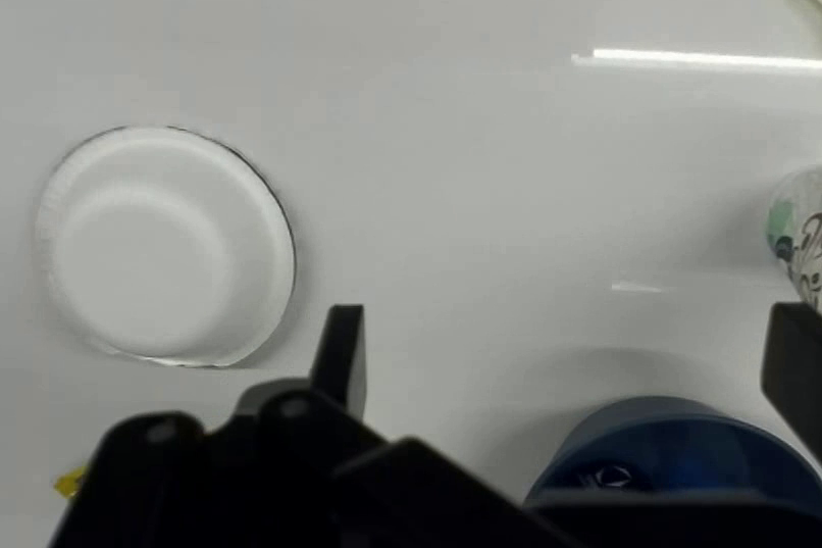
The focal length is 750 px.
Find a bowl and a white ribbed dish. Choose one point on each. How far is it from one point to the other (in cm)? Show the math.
Bowl: pixel (679, 472), depth ≈ 46.0 cm
White ribbed dish: pixel (164, 244), depth ≈ 43.6 cm
Offset in the image plane ≈ 33.9 cm
Depth offset = 46.0 - 43.6 = 2.4 cm
Distance = √(offset in the image plane² + depth offset²) = √(33.9² + 2.4²) = 34.0 cm
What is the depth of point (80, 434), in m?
0.504
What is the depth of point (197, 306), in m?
0.446
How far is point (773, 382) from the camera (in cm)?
15.7
